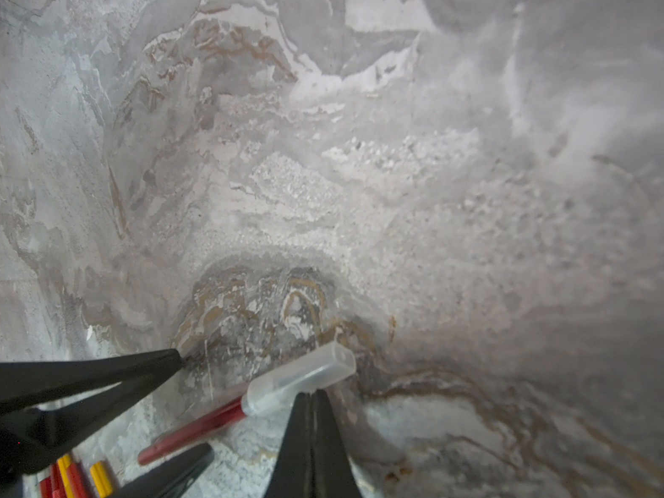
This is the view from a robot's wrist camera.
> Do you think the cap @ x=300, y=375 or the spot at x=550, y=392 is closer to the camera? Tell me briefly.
The spot at x=550, y=392, by the look of it.
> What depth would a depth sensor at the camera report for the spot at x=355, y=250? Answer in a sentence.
The depth is 9.6cm.
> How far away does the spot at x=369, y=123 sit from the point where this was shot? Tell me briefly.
9.5cm or so.
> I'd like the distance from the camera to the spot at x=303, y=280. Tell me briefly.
10.7cm or so.
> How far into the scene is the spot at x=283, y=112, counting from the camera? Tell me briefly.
Roughly 11.4cm.
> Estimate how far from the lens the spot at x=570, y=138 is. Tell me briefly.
Somewhere near 7.0cm.
